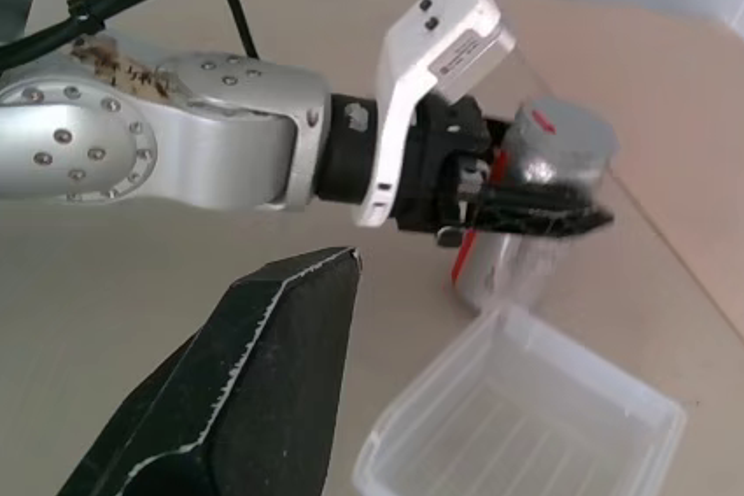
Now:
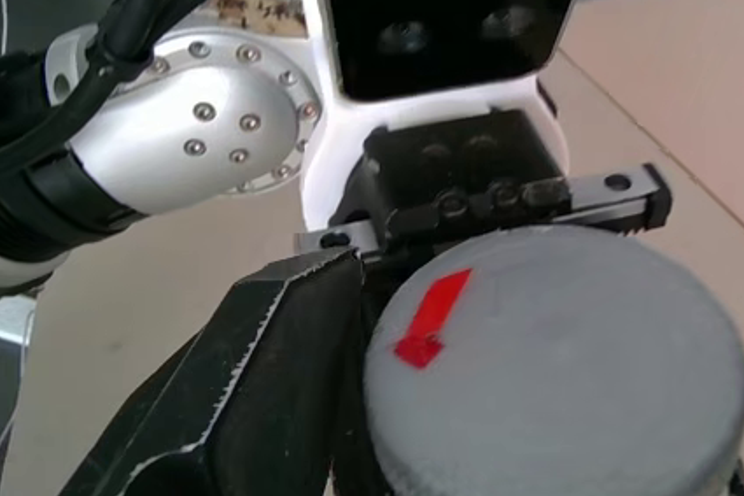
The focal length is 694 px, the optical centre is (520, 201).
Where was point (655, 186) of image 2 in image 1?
moved
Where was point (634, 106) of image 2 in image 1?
[542, 71]
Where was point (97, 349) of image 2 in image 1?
hidden
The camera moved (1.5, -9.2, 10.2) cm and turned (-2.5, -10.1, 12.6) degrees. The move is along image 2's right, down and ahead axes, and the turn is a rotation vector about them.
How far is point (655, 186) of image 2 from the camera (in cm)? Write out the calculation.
In image 1: it moved, so can't triangulate
Depth ≈ 14.3 cm
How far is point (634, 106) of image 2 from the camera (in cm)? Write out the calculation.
In image 1: (542, 71)
Lens distortion: small
With the camera's turn undone = (542, 71) rotated by (2.5, 10.1, -12.6) degrees = (633, 22)
Disparity in y = 22 - 106 = -84 px
Pixels from centre = 22 - 201 = -179 px
Depth = (focal length * move down - pixels from centre * move ahead) / disparity = (694 * (-9.2) - (-179) * 10.2) / (-84) = (-6384.8 - (-1825.8)) / (-84) = -4559 / (-84) = 54.3 cm
